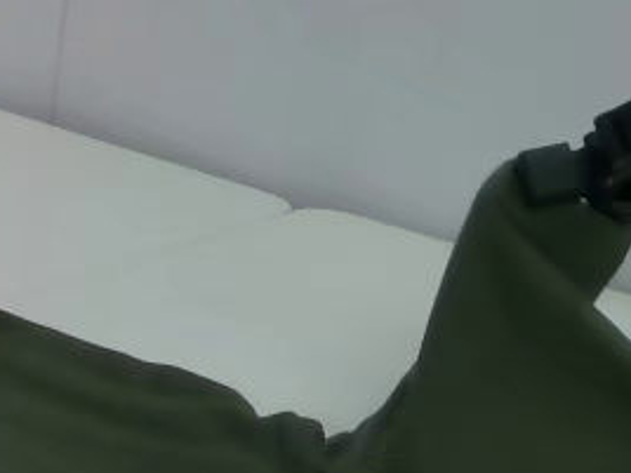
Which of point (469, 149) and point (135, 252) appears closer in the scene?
point (135, 252)

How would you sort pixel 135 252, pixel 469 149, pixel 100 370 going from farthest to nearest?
pixel 469 149
pixel 135 252
pixel 100 370

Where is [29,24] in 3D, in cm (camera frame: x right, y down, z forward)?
(-18.7, -13.8, 94.4)

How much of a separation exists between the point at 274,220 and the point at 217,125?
10.6 cm

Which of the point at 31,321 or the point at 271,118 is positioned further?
the point at 271,118

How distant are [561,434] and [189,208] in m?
0.391

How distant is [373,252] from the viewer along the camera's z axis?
0.798 metres

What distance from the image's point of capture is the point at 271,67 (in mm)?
883

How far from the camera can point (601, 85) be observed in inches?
31.79

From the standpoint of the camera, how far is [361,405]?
22.44 inches

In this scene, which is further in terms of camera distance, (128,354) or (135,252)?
(135,252)

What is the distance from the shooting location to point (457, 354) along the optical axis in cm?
48.3

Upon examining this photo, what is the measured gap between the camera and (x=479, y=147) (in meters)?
0.842

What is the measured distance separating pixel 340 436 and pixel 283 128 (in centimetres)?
38.9

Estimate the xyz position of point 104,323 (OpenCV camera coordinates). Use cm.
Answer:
(-9.0, 3.7, 61.0)

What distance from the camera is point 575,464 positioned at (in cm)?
45.7

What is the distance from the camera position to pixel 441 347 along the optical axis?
0.486 metres

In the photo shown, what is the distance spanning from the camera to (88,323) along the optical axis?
0.606m

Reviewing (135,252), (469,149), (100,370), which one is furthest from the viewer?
(469,149)

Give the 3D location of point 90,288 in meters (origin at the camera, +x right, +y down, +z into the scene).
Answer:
(-0.102, 0.024, 0.650)

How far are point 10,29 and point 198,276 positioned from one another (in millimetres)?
332

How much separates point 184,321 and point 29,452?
0.166m

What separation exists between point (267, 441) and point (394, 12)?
0.399 metres
